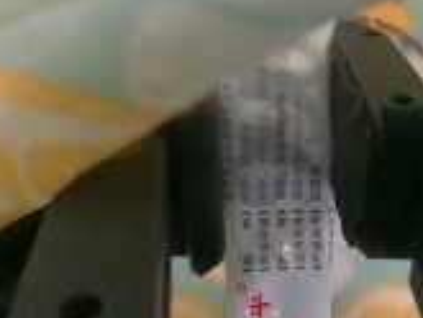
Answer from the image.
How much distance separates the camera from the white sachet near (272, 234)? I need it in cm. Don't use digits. nine centimetres
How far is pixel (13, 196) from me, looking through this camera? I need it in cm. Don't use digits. eight centimetres
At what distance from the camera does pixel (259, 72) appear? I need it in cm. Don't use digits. nine centimetres
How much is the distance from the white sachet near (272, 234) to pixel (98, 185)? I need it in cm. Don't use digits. three centimetres
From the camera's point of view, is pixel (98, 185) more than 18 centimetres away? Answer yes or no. no
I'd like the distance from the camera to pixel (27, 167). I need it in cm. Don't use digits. eight centimetres
